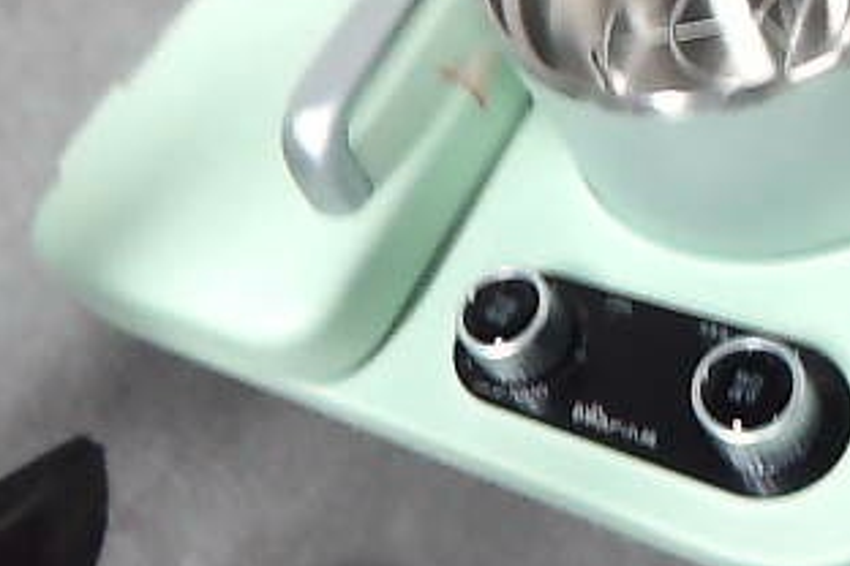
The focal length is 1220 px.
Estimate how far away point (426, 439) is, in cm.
40.0
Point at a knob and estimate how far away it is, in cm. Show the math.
Pixel: (516, 330)
Edges: (478, 283), (551, 371)
Size in pixels = sqrt((551 - 478)^2 + (371 - 283)^2) = 114 px
Physical size: about 3.7 cm
Distance = focal length * physical size / size in pixels = 1220 * 3.7 / 114 = 39.6 cm
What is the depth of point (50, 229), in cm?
47.9
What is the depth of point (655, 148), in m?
0.349
